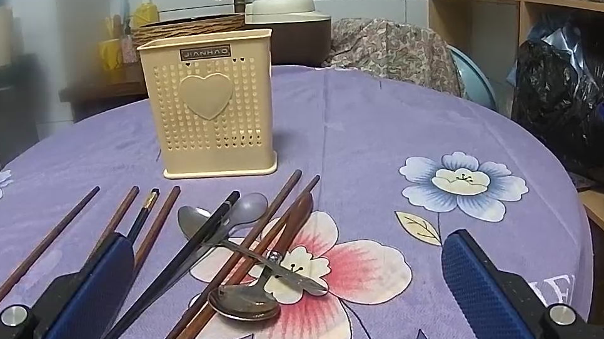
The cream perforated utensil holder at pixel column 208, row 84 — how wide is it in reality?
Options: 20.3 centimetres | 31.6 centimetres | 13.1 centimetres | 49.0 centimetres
13.1 centimetres
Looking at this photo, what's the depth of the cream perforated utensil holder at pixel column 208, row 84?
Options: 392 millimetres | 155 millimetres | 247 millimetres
392 millimetres
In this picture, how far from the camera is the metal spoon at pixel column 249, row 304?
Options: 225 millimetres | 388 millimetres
225 millimetres
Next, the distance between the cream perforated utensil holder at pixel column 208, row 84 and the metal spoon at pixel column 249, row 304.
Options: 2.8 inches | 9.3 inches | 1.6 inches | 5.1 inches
9.3 inches
